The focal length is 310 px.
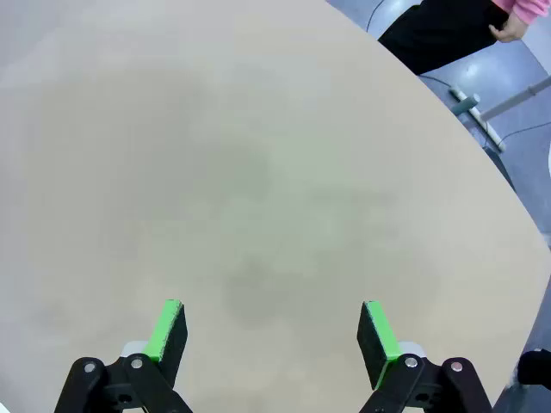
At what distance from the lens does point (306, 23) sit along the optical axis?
310 millimetres

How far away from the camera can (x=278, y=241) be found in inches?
10.50

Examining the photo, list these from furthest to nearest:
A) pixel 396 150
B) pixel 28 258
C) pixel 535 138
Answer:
pixel 535 138 → pixel 396 150 → pixel 28 258

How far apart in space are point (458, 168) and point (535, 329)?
78.30 inches

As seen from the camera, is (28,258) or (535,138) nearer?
(28,258)

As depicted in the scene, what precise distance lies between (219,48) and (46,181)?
8.39 inches

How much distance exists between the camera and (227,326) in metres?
0.247

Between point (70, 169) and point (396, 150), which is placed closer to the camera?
point (70, 169)

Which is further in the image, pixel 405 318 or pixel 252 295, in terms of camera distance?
pixel 405 318

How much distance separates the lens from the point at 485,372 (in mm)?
296

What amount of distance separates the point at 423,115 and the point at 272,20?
20.3 centimetres

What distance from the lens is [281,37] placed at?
29.9 centimetres

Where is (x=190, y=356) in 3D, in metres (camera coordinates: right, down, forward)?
(-0.073, 0.121, 0.237)

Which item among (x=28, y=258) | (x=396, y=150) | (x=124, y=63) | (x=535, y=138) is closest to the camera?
(x=28, y=258)

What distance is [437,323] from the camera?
0.288m

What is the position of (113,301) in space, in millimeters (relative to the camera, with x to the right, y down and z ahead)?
(-138, 75, 230)

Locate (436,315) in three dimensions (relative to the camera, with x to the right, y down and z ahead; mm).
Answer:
(170, 109, 289)

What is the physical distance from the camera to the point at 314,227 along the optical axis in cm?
27.5

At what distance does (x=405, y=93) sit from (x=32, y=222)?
413 mm

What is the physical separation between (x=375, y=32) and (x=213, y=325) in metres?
1.728

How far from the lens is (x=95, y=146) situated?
0.245 meters

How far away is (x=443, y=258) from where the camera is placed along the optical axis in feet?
0.985

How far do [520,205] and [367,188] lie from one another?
264mm
